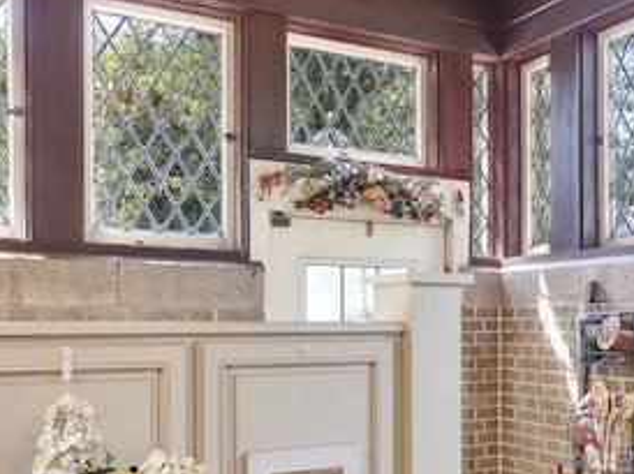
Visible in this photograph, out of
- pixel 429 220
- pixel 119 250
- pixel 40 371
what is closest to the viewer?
pixel 40 371

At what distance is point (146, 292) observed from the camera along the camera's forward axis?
132 inches

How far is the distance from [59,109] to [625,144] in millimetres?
2361

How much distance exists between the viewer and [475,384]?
4.04 metres

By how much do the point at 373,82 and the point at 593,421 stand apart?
6.26 ft

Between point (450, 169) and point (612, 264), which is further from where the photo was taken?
point (450, 169)

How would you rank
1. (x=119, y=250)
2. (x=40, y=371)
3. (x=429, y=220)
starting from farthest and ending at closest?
(x=429, y=220), (x=119, y=250), (x=40, y=371)

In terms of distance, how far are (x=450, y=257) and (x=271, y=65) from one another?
1.24 metres

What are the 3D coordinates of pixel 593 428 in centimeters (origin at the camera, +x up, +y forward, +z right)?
(-82, 337, 118)

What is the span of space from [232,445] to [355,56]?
8.99ft

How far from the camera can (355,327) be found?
180cm

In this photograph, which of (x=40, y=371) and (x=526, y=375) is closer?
(x=40, y=371)

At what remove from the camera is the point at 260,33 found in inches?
147

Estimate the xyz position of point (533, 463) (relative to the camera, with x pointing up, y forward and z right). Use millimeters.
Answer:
(-1096, 3839, 1046)

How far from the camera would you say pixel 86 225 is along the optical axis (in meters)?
3.36

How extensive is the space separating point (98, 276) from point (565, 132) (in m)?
2.17

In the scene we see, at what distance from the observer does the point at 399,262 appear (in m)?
3.93

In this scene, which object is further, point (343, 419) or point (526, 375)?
point (526, 375)

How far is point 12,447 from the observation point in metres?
1.51

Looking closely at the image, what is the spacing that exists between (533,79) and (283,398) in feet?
9.82

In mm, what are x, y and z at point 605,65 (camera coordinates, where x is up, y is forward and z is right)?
(779, 3757, 1322)

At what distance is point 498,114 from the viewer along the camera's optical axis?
433 centimetres

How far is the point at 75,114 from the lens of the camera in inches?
133
